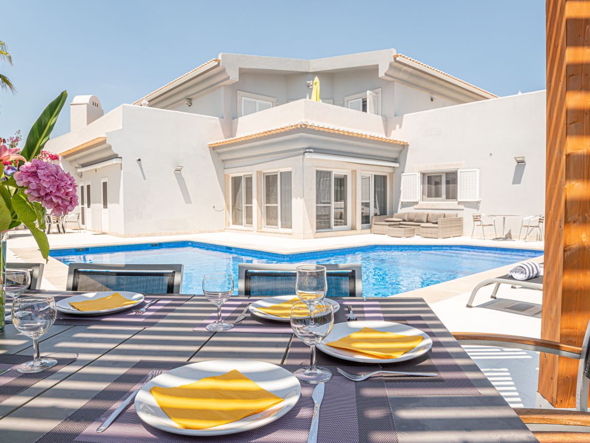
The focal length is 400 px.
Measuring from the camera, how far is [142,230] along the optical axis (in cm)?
1150

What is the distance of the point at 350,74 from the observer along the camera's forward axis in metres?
14.0

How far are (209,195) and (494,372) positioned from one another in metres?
11.2

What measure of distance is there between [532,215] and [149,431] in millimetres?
11712

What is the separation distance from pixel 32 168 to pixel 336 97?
45.8 ft

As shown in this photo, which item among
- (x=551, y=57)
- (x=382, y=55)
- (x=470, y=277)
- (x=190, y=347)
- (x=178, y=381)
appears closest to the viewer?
(x=178, y=381)

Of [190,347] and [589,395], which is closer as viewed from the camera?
[190,347]

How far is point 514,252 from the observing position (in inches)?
356

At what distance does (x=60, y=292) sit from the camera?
2.03 metres

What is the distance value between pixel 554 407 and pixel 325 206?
9.57 meters

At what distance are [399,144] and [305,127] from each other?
3.98m

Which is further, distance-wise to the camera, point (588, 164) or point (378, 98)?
point (378, 98)

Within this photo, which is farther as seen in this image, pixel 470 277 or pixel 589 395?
pixel 470 277

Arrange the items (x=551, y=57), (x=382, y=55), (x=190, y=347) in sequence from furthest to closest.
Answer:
(x=382, y=55)
(x=551, y=57)
(x=190, y=347)

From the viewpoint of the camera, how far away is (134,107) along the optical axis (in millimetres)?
11273

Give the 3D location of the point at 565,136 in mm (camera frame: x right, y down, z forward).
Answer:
(1338, -419, 1972)

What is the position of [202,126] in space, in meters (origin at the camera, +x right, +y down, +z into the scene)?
(-2.95, -3.02, 12.62)

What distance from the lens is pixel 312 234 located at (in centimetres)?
1081

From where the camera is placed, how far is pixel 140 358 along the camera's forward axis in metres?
1.16

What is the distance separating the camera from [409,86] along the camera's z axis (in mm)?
13276

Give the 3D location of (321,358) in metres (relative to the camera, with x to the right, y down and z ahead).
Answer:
(0.08, 0.41, 1.19)

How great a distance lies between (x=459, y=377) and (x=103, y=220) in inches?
517

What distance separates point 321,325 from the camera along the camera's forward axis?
1.06 meters
